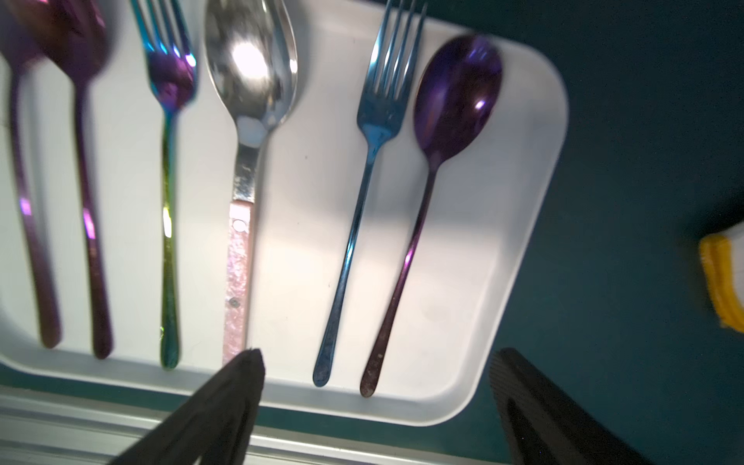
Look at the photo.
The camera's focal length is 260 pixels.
* **left-right and up-down from the gripper's centerline to the tray located at (492, 185):** right 0.07 m / up 0.04 m
* **the tray located at (492, 185) distance along gripper axis:** 0.09 m
* **camera depth of the spoon located at (461, 81):** 0.13 m
* **horizontal and vertical TCP correction for the fork located at (386, 89):** right 0.00 m / up 0.09 m
